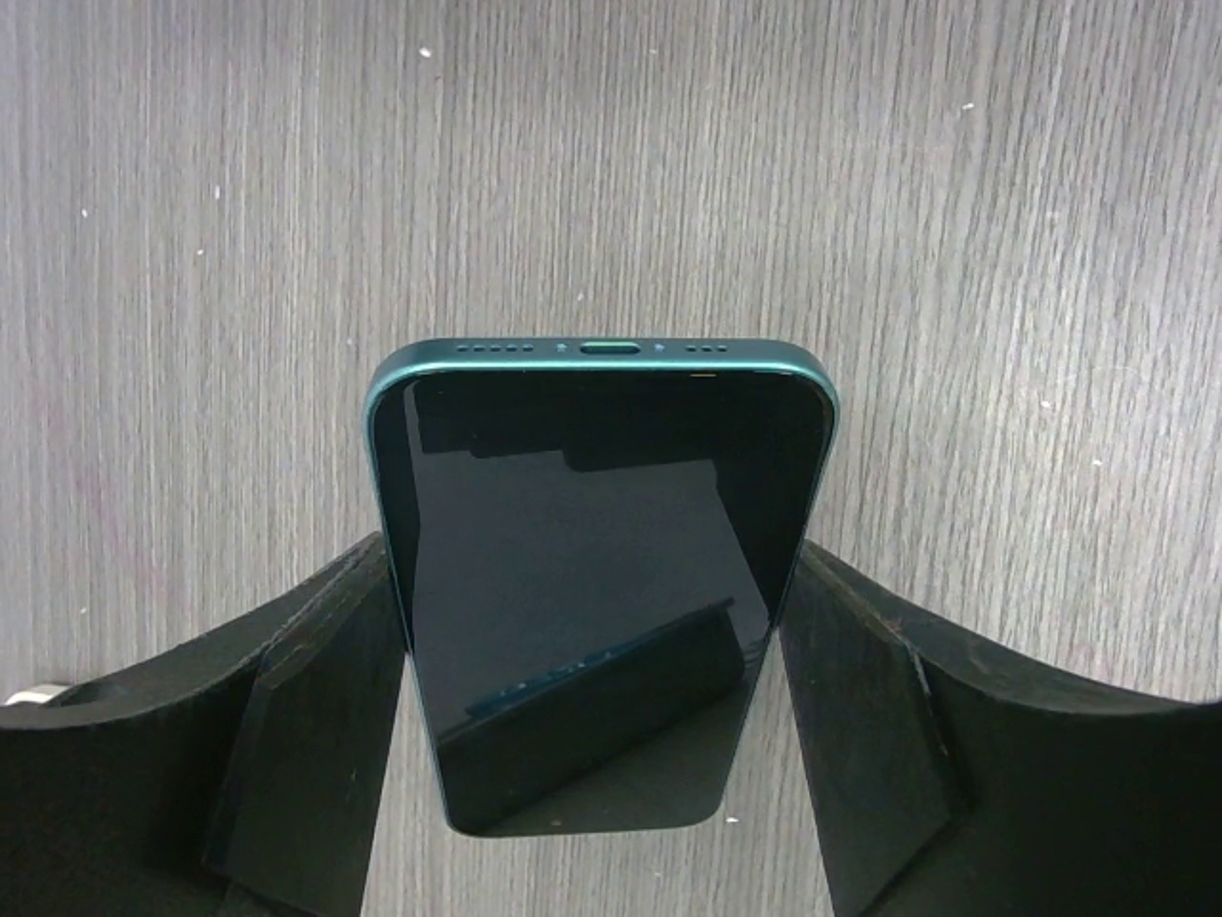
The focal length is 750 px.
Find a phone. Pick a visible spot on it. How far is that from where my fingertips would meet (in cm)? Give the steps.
Where the fingertips would meet: at (595, 554), depth ~ 14.9 cm
Phone: at (596, 501), depth ~ 11.6 cm
Ahead = object depth - fingertip depth = 11.6 - 14.9 = -3.3 cm
Right of the fingertips ~ 0.1 cm
Down from the fingertips ~ -1.2 cm
Distance = sqrt(ahead**2 + right**2 + down**2) = sqrt((-3.3)**2 + 0.1**2 + (-1.2)**2) = 3.5 cm
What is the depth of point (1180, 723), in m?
0.046
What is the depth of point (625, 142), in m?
0.211
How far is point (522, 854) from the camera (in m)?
0.243
